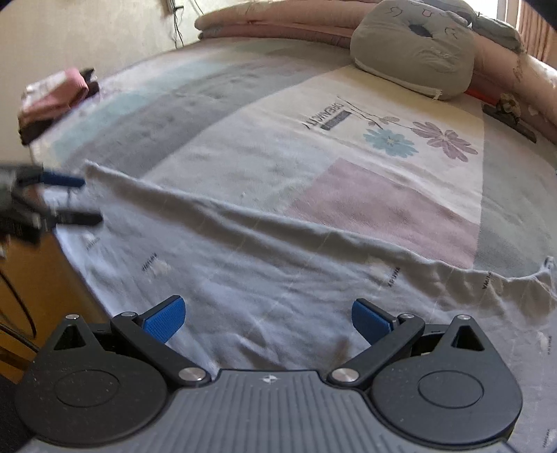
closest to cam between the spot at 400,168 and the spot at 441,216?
Pretty sure it's the spot at 441,216.
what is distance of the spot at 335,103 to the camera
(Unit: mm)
The depth is 362 mm.
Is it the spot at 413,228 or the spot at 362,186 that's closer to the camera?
The nearer one is the spot at 413,228.
